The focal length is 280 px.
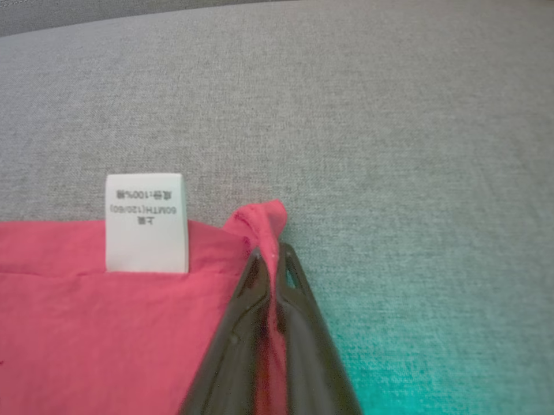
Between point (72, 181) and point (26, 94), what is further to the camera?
point (26, 94)

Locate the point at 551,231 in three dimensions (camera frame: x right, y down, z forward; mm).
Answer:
(105, 9, 107)

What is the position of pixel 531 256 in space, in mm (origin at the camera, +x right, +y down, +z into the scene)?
(93, 18, 103)

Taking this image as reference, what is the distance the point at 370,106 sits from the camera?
14.1cm

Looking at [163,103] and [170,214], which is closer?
[170,214]

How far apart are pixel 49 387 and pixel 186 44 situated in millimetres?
182

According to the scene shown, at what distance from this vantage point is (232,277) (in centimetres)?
9.2

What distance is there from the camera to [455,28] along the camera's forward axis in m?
0.181

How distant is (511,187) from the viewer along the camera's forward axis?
117 mm

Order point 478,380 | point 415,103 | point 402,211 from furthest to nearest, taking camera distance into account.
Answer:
point 415,103 > point 402,211 > point 478,380

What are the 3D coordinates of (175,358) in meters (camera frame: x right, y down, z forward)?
(-0.030, 0.045, 0.079)

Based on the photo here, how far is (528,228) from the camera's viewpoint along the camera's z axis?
0.108 m

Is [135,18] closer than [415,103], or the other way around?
[415,103]

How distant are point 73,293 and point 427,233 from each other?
12.7cm

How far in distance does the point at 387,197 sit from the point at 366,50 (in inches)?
3.91

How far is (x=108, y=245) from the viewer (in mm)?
90

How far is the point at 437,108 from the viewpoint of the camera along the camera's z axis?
14.0 cm

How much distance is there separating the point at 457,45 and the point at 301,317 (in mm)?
185

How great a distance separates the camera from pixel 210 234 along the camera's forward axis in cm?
9.8

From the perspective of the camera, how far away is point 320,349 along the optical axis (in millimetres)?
60

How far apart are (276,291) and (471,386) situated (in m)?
0.069

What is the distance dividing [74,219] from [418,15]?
23.0 centimetres

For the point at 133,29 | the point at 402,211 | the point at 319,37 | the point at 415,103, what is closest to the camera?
the point at 402,211
